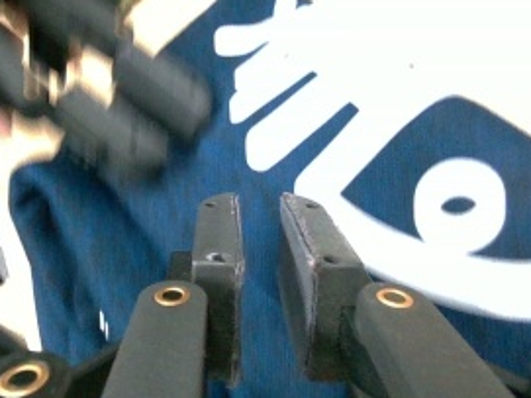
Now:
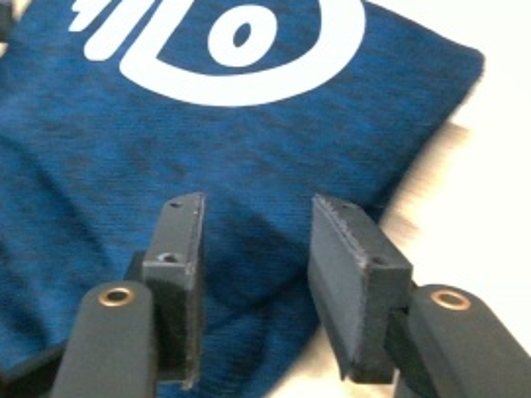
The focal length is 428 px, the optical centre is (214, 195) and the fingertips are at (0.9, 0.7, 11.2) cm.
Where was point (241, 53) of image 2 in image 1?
[451, 222]
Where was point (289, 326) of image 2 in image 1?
out of view
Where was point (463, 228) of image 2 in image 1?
out of view
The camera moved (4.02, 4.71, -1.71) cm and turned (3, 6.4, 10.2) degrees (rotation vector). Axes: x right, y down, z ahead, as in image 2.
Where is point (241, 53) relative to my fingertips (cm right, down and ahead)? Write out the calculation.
In image 1: (451, 222)
Lens distortion: small
With the camera's turn undone = (451, 222) rotated by (-3, -6.4, -10.2) degrees = (395, 206)
Shift in x = 395 - 241 = 154 px
Pixels from centre = 395 - 214 = 181 px
Depth = (focal length × move right - pixels from centre × move ahead) / shift = (428 × 4.02 - 181 × (-1.71)) / 154 = (1720.56 - (-309.51)) / 154 = 2030.07 / 154 = 13.2 cm
Right of the camera = (x - centre x) × depth / focal length = (241 - 214) × 13.2 / 428 = 0.8 cm
Down from the camera = (y - centre y) × depth / focal length = (53 - 195) × 13.2 / 428 = -4.4 cm
From the fingertips = (right, down, depth) - fingertips = (0.8, -4.4, 13.2) - (0.9, 0.7, 11.2) = (-0.1, -5.1, 2.0) cm
Would the fingertips close on that exact spot? no
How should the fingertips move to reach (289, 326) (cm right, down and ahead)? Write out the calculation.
In image 1: out of view, so can't triangulate
Depth by eye ≈ 11.9 cm
Right of the camera = (x - centre x) × depth / focal length = (289 - 214) × 11.9 / 428 = 2.1 cm
Down from the camera = (y - centre y) × depth / focal length = (326 - 195) × 11.9 / 428 = 3.6 cm
From the fingertips = (right, down, depth) - fingertips = (2.1, 3.6, 11.9) - (0.9, 0.7, 11.2) = (1.2, 2.9, 0.7) cm
Would the fingertips close on that exact spot? no
